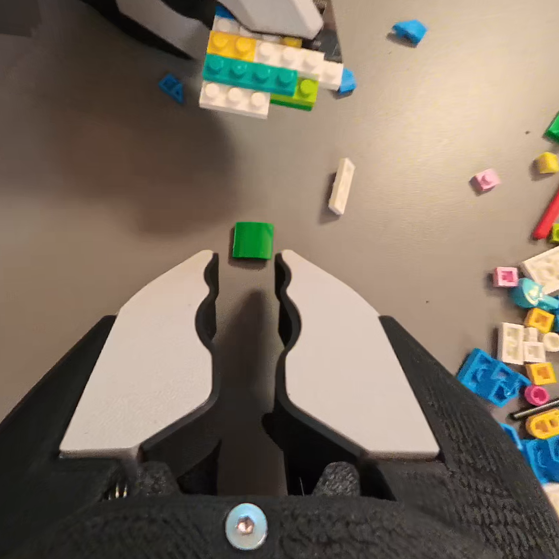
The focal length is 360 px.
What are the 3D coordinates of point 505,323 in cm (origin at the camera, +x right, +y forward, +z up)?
(9.1, 15.7, -1.8)

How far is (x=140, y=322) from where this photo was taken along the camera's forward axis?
8.7 centimetres

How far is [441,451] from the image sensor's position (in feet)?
0.216

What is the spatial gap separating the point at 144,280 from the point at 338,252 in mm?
86

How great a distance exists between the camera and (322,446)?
6.9 cm

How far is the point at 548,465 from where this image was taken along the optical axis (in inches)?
5.77

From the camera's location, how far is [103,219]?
0.514ft

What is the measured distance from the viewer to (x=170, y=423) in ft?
0.213

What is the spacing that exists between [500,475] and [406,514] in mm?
21

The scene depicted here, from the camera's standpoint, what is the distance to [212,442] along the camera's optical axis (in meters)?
0.076

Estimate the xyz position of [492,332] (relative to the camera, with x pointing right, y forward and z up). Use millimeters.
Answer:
(89, 161, -22)

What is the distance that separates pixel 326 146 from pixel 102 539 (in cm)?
16.6

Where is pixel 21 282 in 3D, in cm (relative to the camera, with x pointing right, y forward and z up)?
(-11.4, 14.8, -0.1)

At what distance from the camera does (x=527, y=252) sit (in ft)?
0.557

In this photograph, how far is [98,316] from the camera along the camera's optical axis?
0.148 meters
